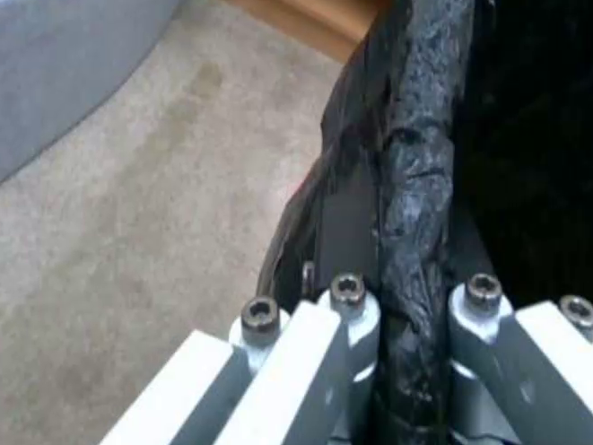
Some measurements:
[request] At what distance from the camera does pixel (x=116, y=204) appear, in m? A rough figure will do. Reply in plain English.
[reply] From the viewpoint of this photo, pixel (x=116, y=204) is 0.58 m away.
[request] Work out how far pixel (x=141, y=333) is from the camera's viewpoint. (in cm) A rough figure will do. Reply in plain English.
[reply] Measured from the camera, pixel (x=141, y=333) is 50 cm away.
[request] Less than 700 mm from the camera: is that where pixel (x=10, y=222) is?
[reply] yes
